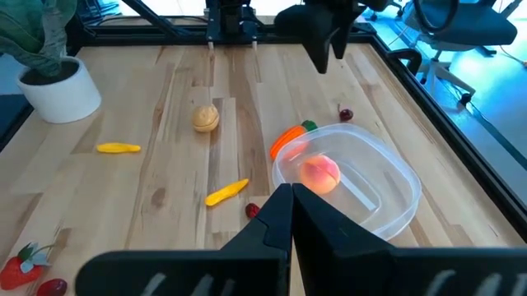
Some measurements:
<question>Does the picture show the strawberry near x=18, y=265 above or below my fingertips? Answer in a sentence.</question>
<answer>In the picture, the strawberry near x=18, y=265 is below the fingertips.</answer>
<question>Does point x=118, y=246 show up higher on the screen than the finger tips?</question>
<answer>No.</answer>
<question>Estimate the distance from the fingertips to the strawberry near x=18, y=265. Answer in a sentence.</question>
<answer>The separation between the fingertips and the strawberry near x=18, y=265 measures 33.5 cm.</answer>
